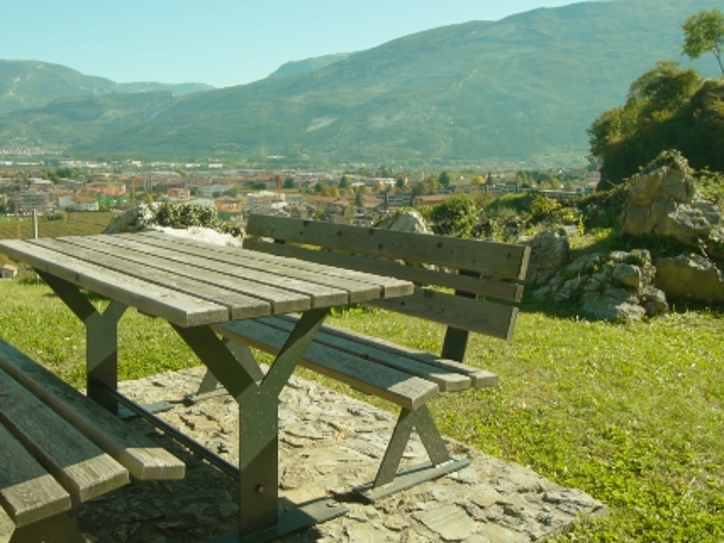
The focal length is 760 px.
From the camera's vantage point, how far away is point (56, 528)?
2356 millimetres

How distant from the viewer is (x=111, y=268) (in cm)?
352

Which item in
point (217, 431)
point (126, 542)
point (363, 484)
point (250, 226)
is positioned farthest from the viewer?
point (250, 226)

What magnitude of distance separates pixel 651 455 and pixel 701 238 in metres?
5.43

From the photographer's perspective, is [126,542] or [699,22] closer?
[126,542]

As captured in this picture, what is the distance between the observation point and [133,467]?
2.34 m

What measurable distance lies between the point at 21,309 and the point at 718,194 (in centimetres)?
848

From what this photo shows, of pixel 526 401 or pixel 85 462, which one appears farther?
pixel 526 401

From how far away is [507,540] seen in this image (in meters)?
3.16

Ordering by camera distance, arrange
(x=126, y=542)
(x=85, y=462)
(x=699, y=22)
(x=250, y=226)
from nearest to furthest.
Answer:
(x=85, y=462)
(x=126, y=542)
(x=250, y=226)
(x=699, y=22)

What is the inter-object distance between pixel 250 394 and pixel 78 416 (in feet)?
2.09

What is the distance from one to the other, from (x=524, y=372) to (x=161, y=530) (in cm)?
319

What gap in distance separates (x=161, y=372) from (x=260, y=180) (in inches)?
521

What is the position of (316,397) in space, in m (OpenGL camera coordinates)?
(-0.31, -0.81, -4.96)

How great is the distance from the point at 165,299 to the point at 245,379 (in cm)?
42

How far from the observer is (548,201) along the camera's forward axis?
42.3ft

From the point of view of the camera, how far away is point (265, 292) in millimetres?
2837

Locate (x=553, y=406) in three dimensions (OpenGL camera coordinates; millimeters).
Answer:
(1159, -823, -4914)

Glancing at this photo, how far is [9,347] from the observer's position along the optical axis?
377 cm

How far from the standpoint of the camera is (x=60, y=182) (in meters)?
23.9

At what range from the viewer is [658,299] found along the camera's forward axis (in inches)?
324

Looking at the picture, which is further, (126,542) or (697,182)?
(697,182)

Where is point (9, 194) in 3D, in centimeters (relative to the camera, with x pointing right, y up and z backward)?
(-907, 198, -1864)
